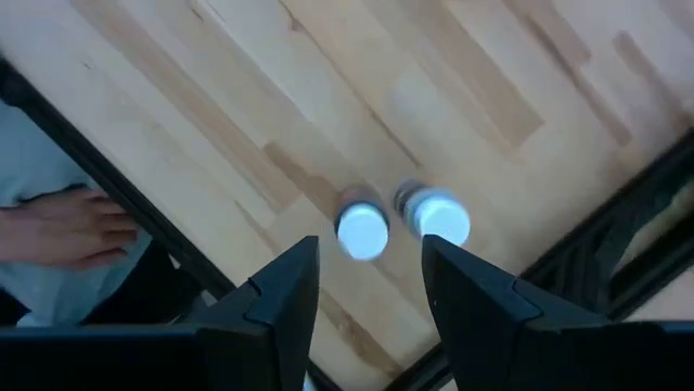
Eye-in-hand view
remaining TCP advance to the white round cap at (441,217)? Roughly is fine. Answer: 0.08 m
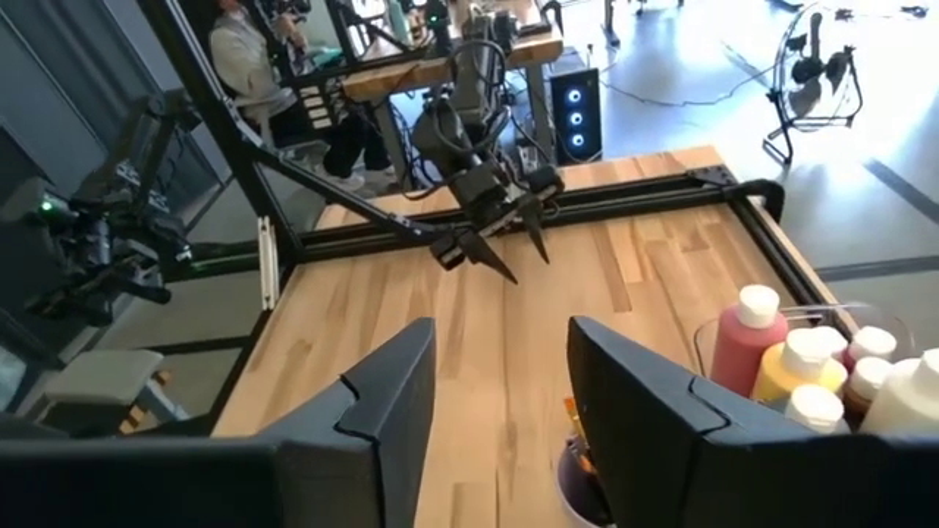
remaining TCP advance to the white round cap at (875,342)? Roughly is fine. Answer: 0.24 m
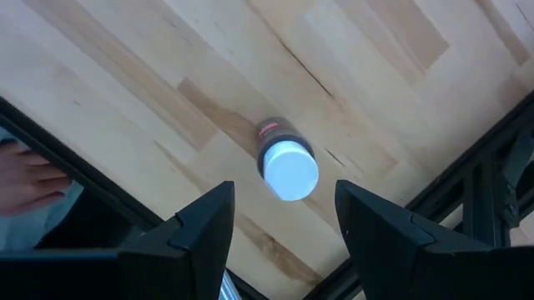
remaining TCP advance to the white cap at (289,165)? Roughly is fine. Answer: 0.03 m
